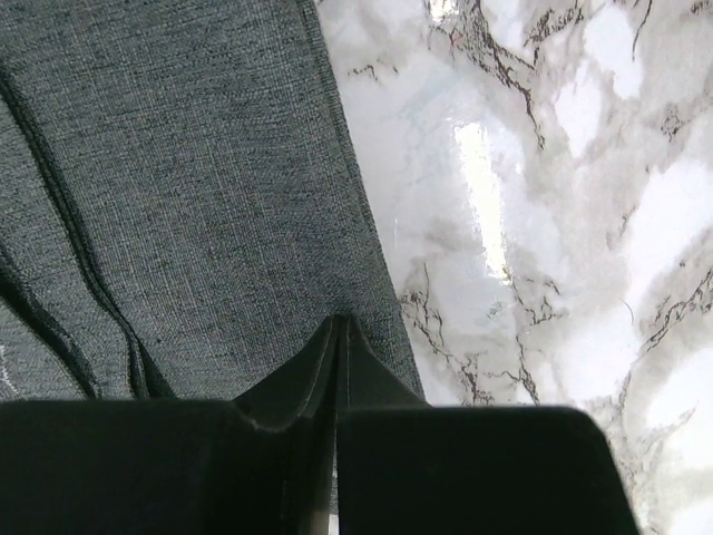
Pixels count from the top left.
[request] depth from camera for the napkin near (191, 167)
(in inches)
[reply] 5.2 in
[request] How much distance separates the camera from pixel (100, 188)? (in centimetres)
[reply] 13.2 cm
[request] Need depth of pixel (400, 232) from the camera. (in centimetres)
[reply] 14.6 cm
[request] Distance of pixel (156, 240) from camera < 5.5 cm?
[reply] no
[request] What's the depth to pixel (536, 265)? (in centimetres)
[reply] 15.2 cm
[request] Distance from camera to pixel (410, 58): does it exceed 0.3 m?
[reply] no
